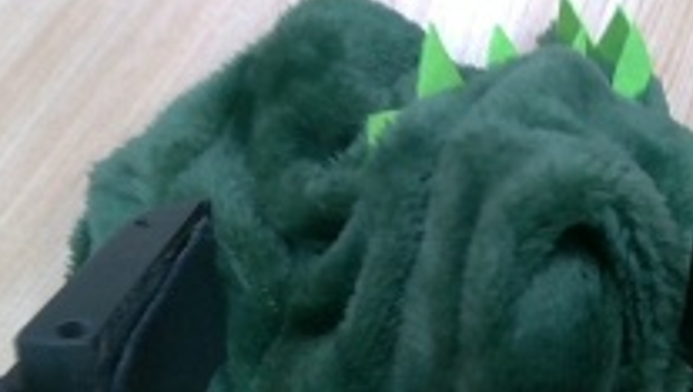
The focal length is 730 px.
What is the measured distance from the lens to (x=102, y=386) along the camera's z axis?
0.069m

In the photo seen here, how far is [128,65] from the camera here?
0.727 feet

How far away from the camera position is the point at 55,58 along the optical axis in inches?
8.80

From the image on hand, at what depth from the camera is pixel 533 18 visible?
8.61 inches

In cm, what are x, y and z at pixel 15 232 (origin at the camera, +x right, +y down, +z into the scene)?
(-9.4, 1.1, 21.0)

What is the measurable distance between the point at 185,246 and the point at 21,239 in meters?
0.137

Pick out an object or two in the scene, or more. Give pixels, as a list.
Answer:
- plush (470, 306)

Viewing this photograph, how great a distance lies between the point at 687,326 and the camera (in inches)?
3.71

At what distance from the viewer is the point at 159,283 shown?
0.276ft

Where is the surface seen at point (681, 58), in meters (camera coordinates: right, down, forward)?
(0.100, -0.041, 0.213)

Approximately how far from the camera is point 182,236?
3.66 inches

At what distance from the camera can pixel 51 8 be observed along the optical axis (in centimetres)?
22.8
